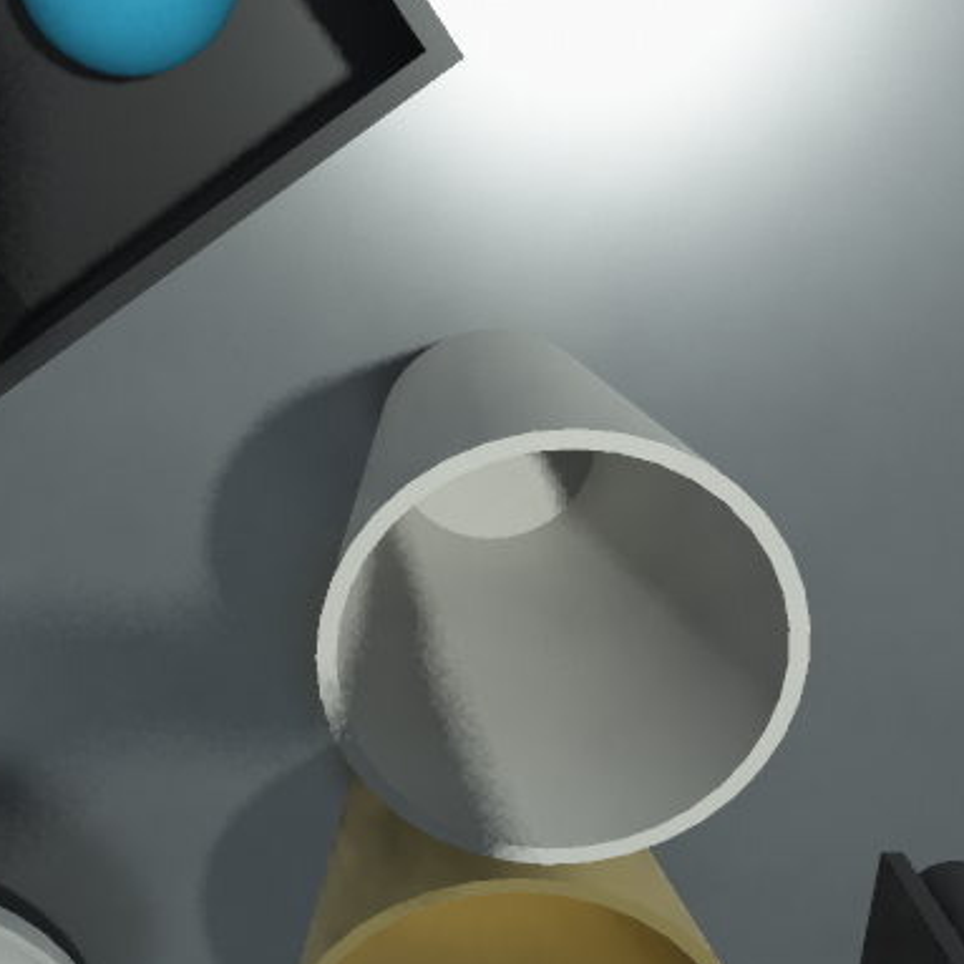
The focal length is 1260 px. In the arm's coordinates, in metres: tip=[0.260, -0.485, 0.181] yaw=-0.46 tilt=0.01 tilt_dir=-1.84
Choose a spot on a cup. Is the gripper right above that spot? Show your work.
Cup: pixel (552, 612)
Where the gripper would land: (349, 333)
Gap right in the picture ≈ 0.044 m
Gap up in the picture ≈ -0.048 m
Picture right, in the arm's axes = (cos(yaw), sin(yaw)) = (cos(-0.46), sin(-0.46)) = (0.896, -0.444)
Picture up, in the arm's axes = (-sin(yaw), cos(yaw)) = (0.444, 0.896)
Move = gap right × picture right + gap up × picture up = 0.044 × (0.896, -0.444) + (-0.048) × (0.444, 0.896) = (0.018, -0.063) m
New position = tip + move = (0.260, -0.485) + (0.018, -0.063) = (0.278, -0.548) m
Length of the move = √(0.018² + (-0.063)²) = 0.066 m
Lined up (within 0.02 m)? 0.066 ≥ 0.02, so no
